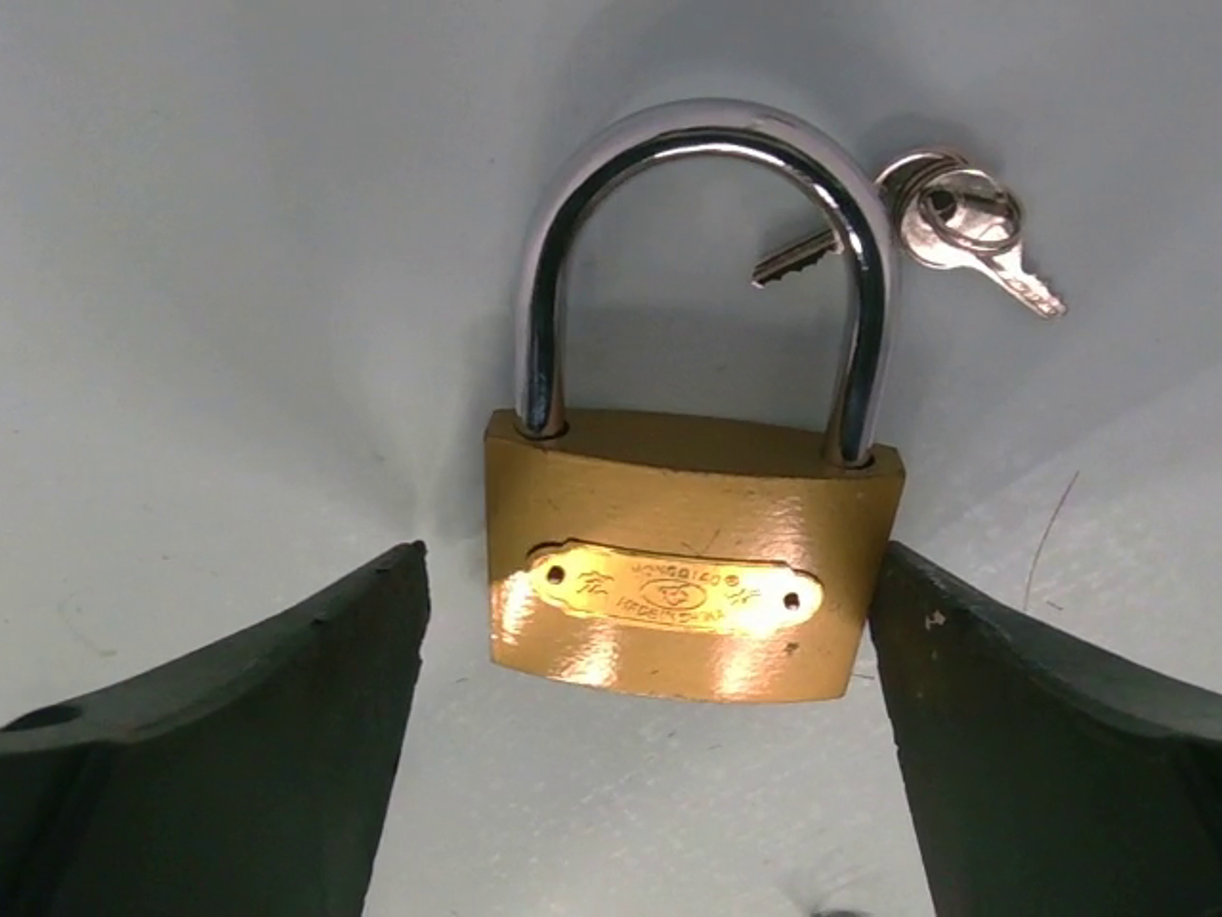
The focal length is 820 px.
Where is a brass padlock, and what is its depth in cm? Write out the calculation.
Location: (690, 530)
Opposite edges: (516, 401), (875, 401)
Size in the image = 875 - 516 = 359 px
Actual size: about 5.4 cm
Depth = focal length * actual size / size in the image = 820 * 5.4 / 359 = 12.3 cm
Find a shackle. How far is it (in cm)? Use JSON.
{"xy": [690, 128], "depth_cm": 10.6}
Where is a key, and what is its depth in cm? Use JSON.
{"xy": [902, 176], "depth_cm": 11.4}
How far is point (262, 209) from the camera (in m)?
0.124
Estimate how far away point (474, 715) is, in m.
0.181
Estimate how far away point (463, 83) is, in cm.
11.3
